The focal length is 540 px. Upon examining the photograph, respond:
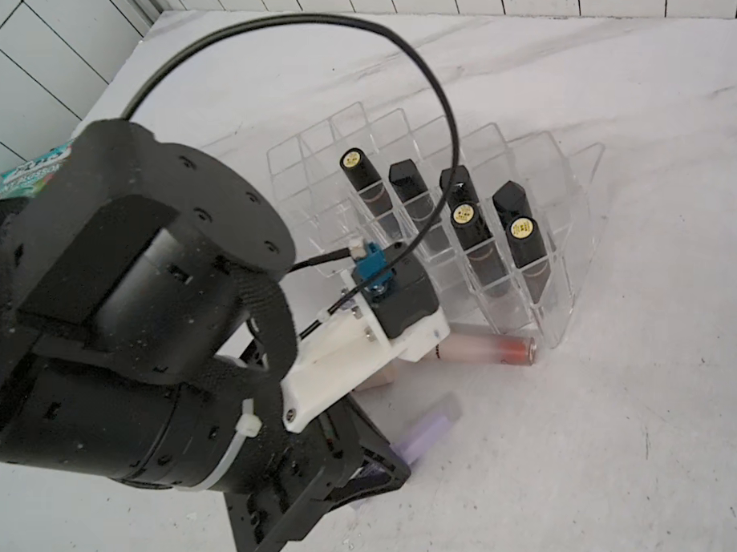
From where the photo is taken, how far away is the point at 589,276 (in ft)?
1.144

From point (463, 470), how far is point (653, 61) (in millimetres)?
334

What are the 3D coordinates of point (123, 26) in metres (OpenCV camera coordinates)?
(-0.322, -0.314, 0.828)

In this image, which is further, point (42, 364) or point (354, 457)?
point (354, 457)

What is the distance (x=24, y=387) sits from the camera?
0.579 ft

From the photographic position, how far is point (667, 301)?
12.45 inches

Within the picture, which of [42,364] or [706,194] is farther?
[706,194]

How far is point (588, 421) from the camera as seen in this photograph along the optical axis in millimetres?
306

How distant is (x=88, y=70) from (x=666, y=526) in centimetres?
84.1

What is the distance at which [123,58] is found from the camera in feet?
2.740

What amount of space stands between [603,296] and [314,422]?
0.206 m

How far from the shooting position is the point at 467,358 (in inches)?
14.06

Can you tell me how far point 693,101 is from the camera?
0.375 meters

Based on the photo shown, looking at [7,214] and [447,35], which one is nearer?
[7,214]

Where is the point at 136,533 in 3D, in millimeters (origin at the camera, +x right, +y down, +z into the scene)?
(-163, 176, 419)

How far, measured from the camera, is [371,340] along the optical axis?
0.846 ft

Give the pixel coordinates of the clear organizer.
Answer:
(568,183)

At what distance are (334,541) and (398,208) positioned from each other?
0.691 feet
